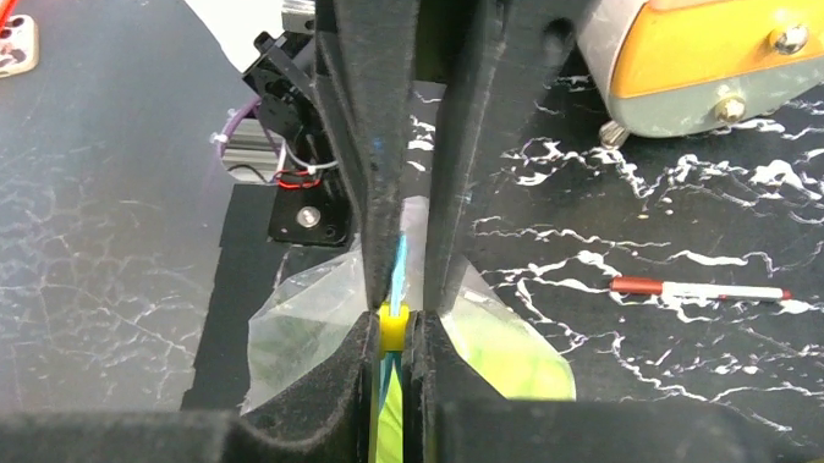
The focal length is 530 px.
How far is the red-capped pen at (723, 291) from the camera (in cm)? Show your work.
Real size: about 14.2 cm
Opposite edges: (610, 283), (791, 296)
Size in pixels = sqrt((791 - 610)^2 + (296 - 283)^2) = 181 px
Distance from the camera = focal length * real size / size in pixels = 530 * 14.2 / 181 = 41.6 cm
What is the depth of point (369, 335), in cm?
12.0
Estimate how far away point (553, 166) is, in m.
0.48
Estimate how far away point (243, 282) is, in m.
0.45
